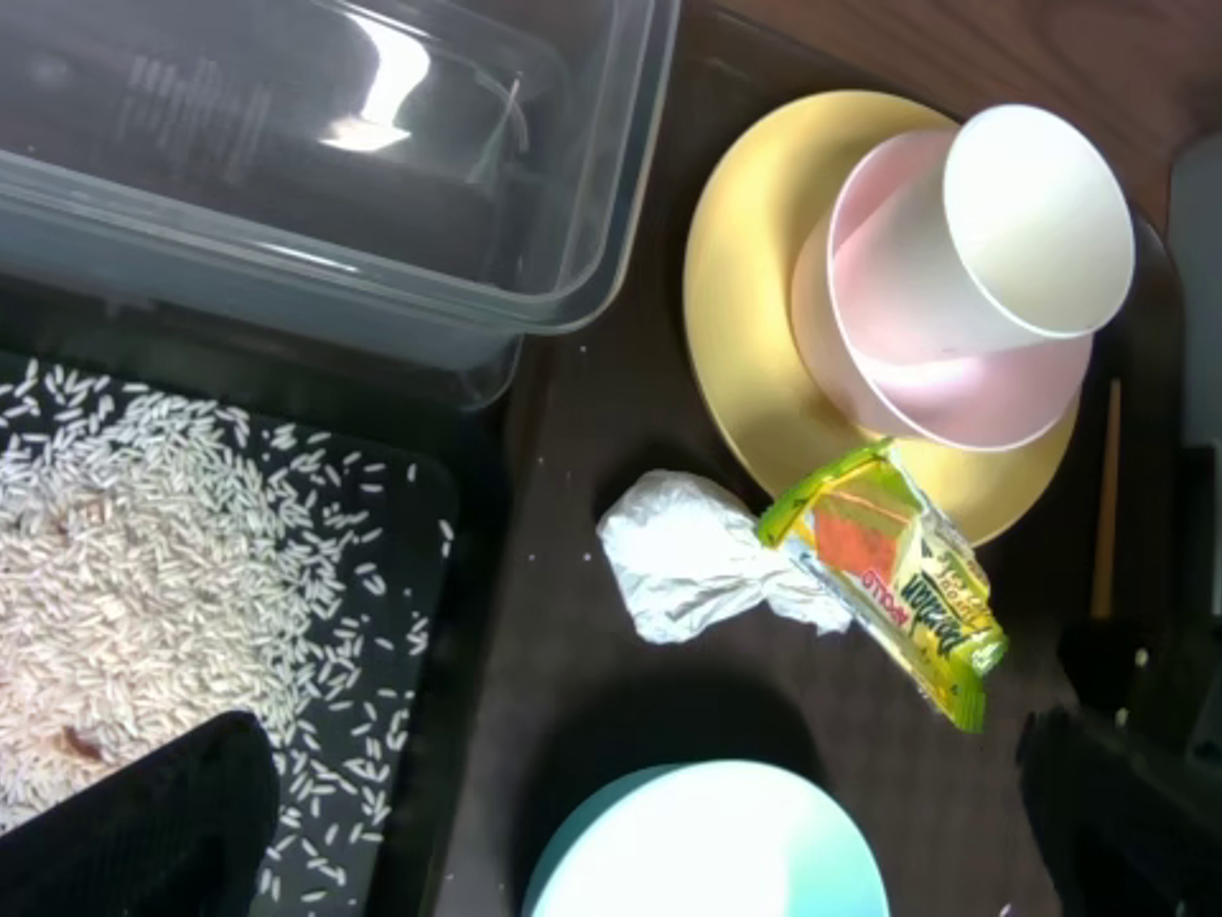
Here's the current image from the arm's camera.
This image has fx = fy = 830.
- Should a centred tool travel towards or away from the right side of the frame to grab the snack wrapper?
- towards
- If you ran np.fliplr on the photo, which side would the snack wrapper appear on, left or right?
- left
